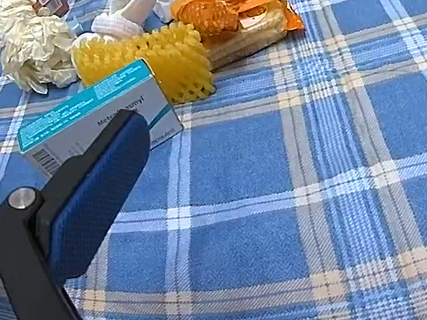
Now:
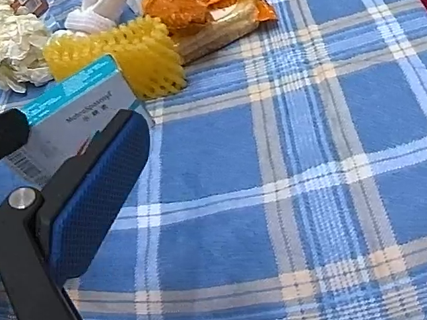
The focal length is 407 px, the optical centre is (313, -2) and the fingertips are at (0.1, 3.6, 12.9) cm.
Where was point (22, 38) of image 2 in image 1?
[47, 39]
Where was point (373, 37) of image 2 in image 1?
[398, 48]
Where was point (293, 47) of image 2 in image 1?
[320, 56]
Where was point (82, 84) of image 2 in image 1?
[114, 88]
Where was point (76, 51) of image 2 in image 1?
[107, 55]
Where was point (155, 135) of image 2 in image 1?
[184, 139]
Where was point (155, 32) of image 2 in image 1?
[188, 38]
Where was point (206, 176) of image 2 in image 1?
[236, 180]
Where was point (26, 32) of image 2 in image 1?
[51, 33]
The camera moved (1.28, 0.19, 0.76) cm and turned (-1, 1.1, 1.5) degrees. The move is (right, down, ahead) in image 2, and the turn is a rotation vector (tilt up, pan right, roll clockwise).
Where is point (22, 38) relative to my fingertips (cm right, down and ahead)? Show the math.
In image 1: (47, 39)
Lens distortion: too large to triangulate
Depth ≈ 23.9 cm
Right of the camera ≈ -21.2 cm
Down from the camera ≈ 2.9 cm
From the fingertips = (right, down, depth) − fingertips = (-21.2, 2.9, 23.9) − (0.1, 3.6, 12.9) = (-21.3, -0.7, 11.0) cm
Between the fingers? no
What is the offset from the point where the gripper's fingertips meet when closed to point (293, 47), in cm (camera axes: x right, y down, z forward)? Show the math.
In image 1: (320, 56)
Lens distortion: small
With the camera's turn undone = (320, 56) rotated by (1, -1.1, -1.5) degrees = (314, 49)
Parallax in x = 314 − 293 = 21 px
Pixels from centre = 314 − 313 = 1 px
Depth = (focal length × move right − pixels from centre × move ahead) ÷ parallax = (407 × 1.28 − 1 × 0.76) ÷ 21 = (520.96 − 0.76) ÷ 21 = 520.2 ÷ 21 = 24.8 cm
Right of the camera = (x − centre x) × depth ÷ focal length = (293 − 313) × 24.8 ÷ 407 = -1.2 cm
Down from the camera = (y − centre y) × depth ÷ focal length = (47 − (-2)) × 24.8 ÷ 407 = 3.0 cm
From the fingertips = (right, down, depth) − fingertips = (-1.2, 3.0, 24.8) − (0.1, 3.6, 12.9) = (-1.3, -0.6, 11.9) cm
Between the fingers? no
